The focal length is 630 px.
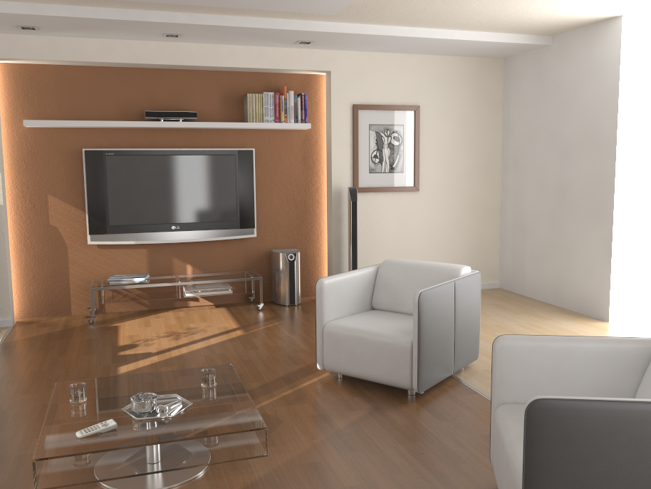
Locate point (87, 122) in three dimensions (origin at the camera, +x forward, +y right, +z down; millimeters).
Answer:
(5659, -2134, -1088)

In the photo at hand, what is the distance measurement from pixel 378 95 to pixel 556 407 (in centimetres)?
489

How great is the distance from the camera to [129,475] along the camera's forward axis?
2498 millimetres

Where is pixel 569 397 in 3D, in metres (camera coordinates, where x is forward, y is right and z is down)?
(1.96, 0.76, 0.47)

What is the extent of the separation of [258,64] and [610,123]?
3211 mm

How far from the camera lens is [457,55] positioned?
657 centimetres

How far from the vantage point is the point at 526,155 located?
651 centimetres

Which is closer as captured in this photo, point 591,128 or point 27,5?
point 27,5

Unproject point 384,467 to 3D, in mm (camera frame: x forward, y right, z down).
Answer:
(2910, 270, 1027)

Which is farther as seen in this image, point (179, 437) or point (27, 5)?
point (27, 5)

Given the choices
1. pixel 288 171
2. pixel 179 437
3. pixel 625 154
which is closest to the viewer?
pixel 179 437

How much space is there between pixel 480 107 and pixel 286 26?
2539mm

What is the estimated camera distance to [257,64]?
236 inches

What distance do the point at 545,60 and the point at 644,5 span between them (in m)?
1.32

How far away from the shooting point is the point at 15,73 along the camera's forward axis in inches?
221

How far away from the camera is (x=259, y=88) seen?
6285 millimetres

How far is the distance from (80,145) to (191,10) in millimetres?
1781

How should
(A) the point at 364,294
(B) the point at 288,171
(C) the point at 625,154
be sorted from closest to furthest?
(A) the point at 364,294 → (C) the point at 625,154 → (B) the point at 288,171

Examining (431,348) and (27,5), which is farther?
(27,5)

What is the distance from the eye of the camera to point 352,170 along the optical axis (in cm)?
642

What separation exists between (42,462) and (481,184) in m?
5.41

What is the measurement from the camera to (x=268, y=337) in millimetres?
5139

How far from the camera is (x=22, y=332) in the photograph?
212 inches
